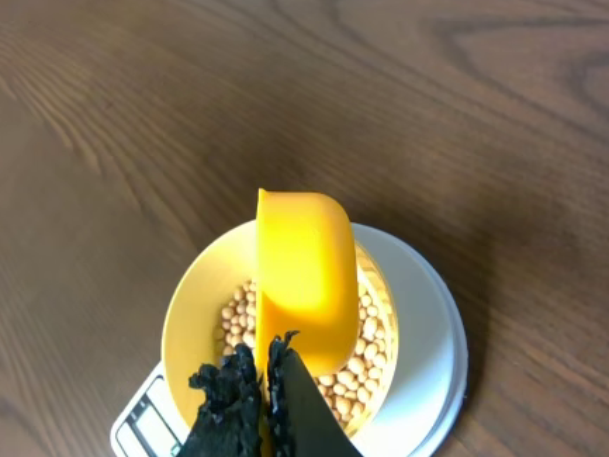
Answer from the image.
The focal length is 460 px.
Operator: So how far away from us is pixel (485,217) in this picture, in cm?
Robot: about 29 centimeters
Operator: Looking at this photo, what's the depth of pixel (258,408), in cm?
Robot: about 7 centimeters
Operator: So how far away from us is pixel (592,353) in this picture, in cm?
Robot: about 25 centimeters
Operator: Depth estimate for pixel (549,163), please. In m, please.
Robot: about 0.29 meters
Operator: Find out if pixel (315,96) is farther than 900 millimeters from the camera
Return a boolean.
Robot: false
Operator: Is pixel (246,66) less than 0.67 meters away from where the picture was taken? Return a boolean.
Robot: true
